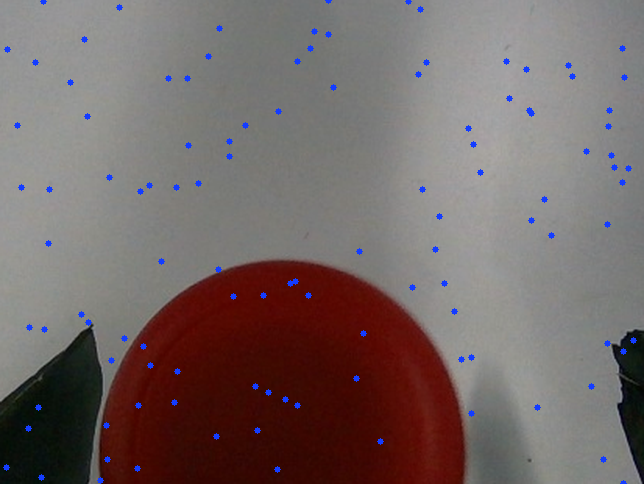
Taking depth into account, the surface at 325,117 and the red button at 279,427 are 10.1 cm apart.
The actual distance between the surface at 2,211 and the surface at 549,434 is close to 13.1 cm.
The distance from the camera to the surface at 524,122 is 15.4 cm.
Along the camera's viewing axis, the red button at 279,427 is 6.8 cm out.
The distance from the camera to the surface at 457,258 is 14.2 cm.
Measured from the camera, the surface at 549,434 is 12.9 cm away.
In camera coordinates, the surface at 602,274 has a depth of 14.1 cm.
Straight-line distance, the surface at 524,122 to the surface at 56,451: 12.4 cm.
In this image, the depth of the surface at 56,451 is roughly 8.7 cm.
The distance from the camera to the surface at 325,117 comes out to 15.5 cm.
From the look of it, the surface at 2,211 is 14.6 cm from the camera.
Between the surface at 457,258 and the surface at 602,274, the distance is 3.2 cm.
